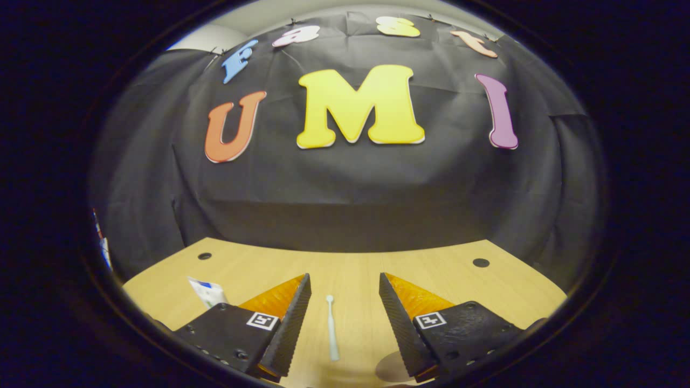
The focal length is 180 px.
For the spot at pixel (400, 183) versus the toothbrush at (331, 326), closer to the camera is the toothbrush at (331, 326).
Depth-wise, of the spot at pixel (421, 309) and the spot at pixel (367, 238), the nearer is the spot at pixel (421, 309).
The distance from the camera to the spot at pixel (250, 87) is 488 millimeters.
Relative to the spot at pixel (453, 298), the spot at pixel (222, 170) is further back by 283 millimeters.
The camera sees the spot at pixel (276, 150) at a depth of 495 millimeters.
